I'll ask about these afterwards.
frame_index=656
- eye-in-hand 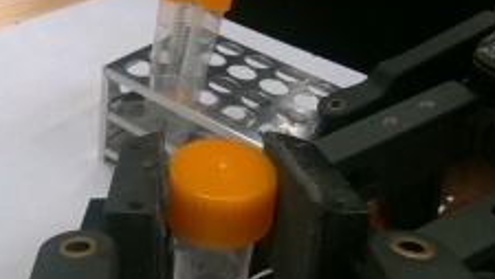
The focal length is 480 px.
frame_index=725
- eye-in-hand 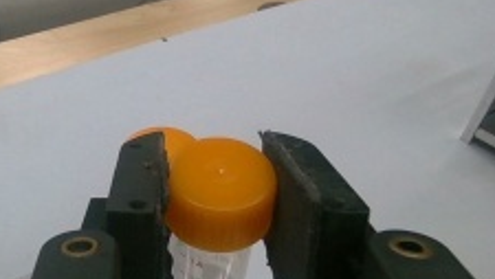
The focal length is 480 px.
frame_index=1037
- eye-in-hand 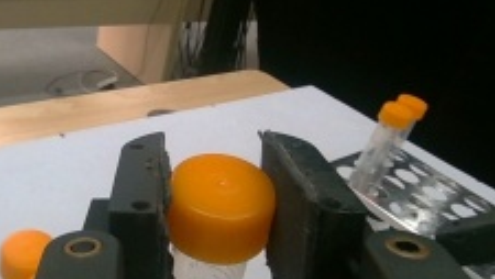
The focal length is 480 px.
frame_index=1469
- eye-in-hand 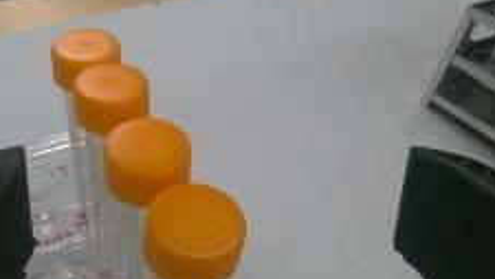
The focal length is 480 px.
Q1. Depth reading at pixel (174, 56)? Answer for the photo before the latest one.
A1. Its depth is about 77.7 in.

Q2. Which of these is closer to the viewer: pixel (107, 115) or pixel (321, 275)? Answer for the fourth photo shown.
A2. pixel (107, 115)

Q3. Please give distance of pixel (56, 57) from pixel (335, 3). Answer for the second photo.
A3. They're about 10.4 in apart.

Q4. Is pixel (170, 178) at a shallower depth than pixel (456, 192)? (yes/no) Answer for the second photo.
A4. Yes

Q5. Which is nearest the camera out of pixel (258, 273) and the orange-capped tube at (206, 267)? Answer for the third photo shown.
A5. It looks like the orange-capped tube at (206, 267) is nearer.

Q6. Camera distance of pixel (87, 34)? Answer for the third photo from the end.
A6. Estimated at 16.9 in.

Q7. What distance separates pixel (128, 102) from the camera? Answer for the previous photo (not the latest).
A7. Somewhere near 22.7 in.

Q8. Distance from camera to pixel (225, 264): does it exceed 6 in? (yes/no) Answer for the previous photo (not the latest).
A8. No

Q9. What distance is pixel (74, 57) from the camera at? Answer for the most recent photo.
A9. 5.2 in from the camera.

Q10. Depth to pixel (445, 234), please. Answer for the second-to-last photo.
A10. Roughly 9.6 in from the viewpoint.

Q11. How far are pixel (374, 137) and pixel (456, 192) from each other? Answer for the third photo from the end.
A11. Somewhere around 2.3 in.

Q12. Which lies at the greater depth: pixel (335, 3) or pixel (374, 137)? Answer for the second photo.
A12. Pixel (335, 3), by depth.

